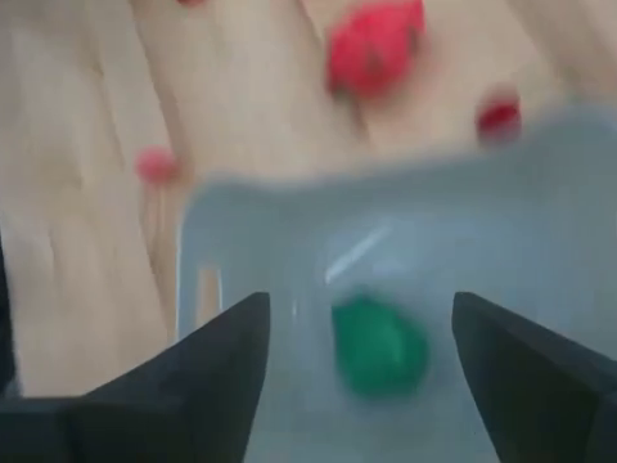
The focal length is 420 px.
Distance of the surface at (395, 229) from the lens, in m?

0.242 m

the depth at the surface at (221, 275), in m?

0.288 m

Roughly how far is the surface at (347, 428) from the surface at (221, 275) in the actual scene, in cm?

12.8 cm

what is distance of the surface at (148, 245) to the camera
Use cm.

32.2 cm

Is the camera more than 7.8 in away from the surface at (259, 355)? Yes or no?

no

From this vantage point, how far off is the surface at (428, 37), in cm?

25.8 cm

